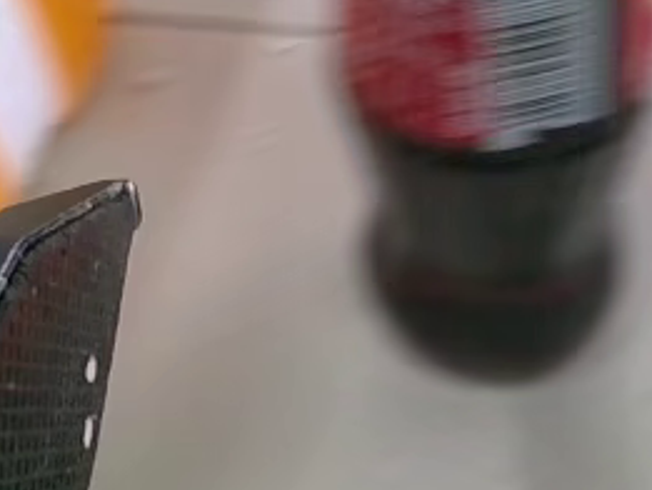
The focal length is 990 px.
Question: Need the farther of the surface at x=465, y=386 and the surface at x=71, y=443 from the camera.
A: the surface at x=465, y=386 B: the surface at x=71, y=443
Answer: A

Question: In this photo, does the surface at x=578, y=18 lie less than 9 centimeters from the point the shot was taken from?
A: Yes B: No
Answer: B

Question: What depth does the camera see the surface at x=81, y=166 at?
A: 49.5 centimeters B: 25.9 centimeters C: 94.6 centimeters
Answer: B

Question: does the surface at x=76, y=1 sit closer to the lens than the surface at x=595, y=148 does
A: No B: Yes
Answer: A

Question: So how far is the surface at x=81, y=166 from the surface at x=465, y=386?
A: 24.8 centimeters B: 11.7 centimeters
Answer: B

